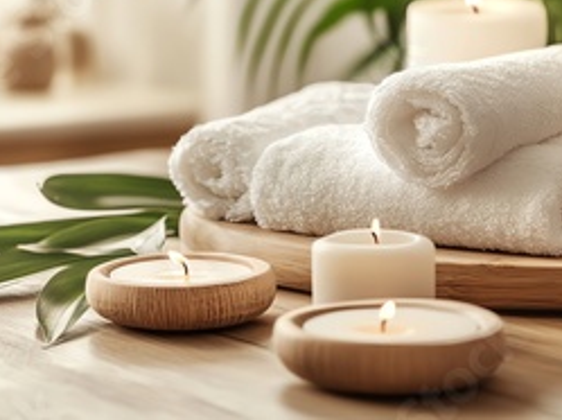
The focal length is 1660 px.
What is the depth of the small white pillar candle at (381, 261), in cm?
95.4
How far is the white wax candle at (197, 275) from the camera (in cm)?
101.2
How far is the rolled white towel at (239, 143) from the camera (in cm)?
115.6
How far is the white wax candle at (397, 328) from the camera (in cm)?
86.3
